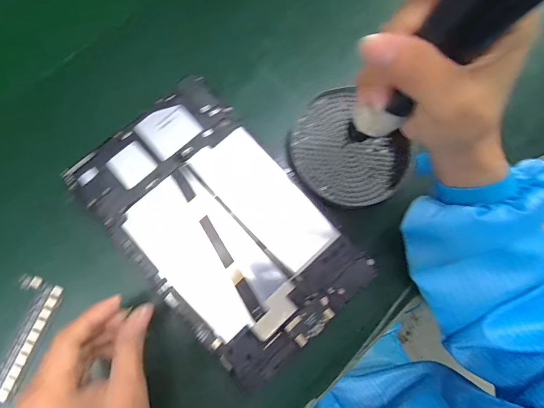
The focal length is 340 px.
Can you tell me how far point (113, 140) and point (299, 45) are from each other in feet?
0.649

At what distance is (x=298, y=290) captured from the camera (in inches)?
11.38

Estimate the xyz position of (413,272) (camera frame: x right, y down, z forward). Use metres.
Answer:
(0.122, 0.060, 0.306)

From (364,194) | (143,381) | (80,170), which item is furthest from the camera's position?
(364,194)

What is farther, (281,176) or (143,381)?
(281,176)

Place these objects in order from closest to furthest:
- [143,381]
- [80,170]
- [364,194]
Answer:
1. [143,381]
2. [80,170]
3. [364,194]

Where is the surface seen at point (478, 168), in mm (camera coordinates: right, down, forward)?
(134, -23, 234)

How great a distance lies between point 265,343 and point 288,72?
0.250 meters

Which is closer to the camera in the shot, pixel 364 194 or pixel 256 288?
pixel 256 288

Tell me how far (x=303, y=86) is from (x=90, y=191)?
217 millimetres

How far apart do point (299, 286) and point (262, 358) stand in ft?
0.217

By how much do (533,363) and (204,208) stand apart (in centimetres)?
29.7

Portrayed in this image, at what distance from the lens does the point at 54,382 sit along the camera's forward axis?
0.624ft

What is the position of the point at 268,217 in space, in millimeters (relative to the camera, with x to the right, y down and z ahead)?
(-4, 11, 301)

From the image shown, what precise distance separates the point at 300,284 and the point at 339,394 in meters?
0.192

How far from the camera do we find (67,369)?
19.7 cm

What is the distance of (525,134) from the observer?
1.254 ft

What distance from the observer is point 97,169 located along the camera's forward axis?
0.286 m

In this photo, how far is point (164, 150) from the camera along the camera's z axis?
0.295 m

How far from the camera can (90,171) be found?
28.4 cm

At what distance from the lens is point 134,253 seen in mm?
278

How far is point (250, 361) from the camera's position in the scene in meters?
0.275
